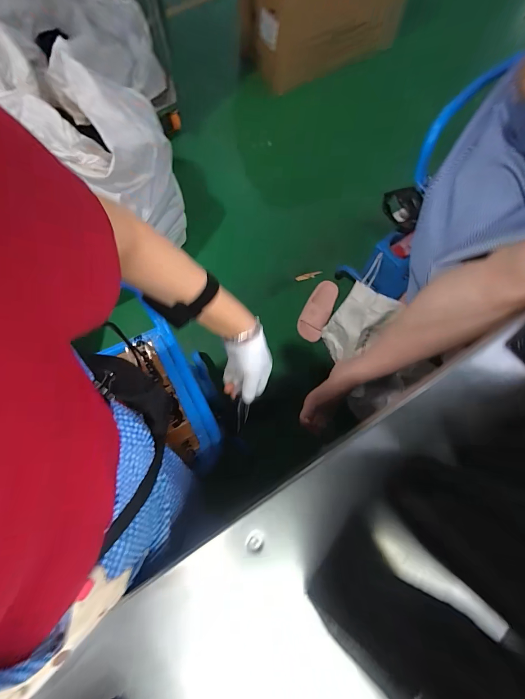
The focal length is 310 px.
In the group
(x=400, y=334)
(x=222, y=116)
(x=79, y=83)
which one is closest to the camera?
(x=400, y=334)

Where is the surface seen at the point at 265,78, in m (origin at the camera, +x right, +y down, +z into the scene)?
(0.012, -1.137, 1.309)

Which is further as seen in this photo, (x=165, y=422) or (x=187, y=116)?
(x=187, y=116)

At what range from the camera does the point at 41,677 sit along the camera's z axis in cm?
26.9

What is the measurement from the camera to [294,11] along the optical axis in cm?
115.0

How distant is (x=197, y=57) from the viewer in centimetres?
138.6

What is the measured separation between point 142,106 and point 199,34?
841 millimetres

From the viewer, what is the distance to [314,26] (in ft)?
3.93

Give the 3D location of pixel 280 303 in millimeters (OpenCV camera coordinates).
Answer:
(69, -172, 1176)

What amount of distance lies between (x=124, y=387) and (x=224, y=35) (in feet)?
5.53

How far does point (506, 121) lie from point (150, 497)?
76.4cm

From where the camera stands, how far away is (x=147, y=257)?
31.0 cm

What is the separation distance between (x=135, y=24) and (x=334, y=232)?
101.1 centimetres

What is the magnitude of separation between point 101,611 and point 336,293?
39.71 inches

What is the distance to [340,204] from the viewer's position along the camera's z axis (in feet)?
4.35

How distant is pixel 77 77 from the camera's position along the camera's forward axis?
713 millimetres

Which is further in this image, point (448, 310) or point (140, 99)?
point (140, 99)

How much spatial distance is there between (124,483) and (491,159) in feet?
2.41

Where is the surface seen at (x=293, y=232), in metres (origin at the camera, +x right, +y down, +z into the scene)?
(0.143, -0.535, 1.433)

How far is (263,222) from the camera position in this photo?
1446 millimetres

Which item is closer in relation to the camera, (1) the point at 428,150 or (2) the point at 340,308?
(1) the point at 428,150

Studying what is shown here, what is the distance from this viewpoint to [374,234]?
4.232 feet

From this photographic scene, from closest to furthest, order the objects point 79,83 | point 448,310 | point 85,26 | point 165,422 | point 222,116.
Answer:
1. point 165,422
2. point 448,310
3. point 79,83
4. point 85,26
5. point 222,116
